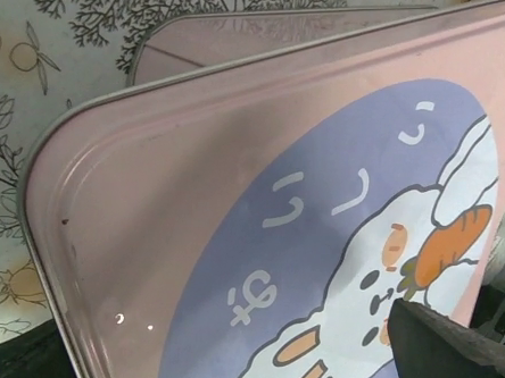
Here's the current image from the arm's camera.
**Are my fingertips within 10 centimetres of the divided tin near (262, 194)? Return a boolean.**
True

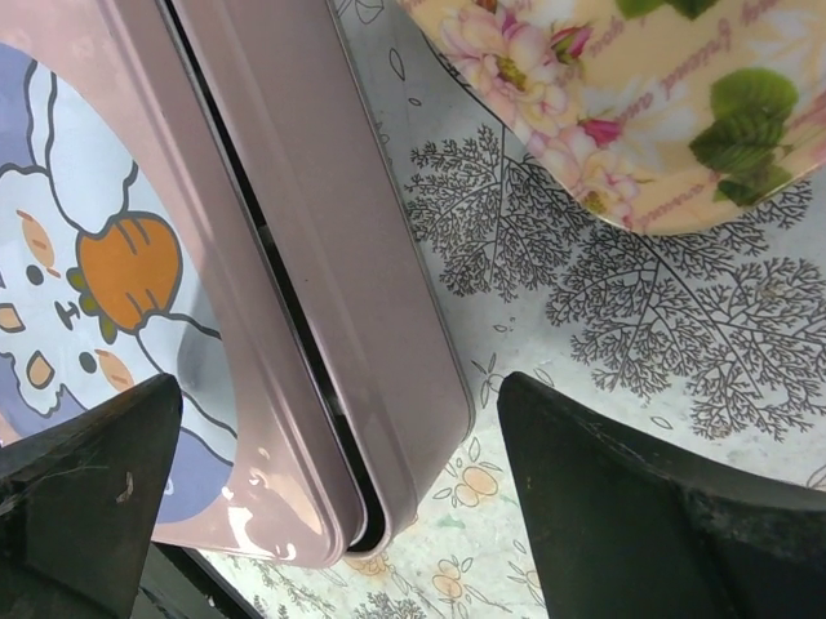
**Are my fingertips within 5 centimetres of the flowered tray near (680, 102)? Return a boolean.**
False

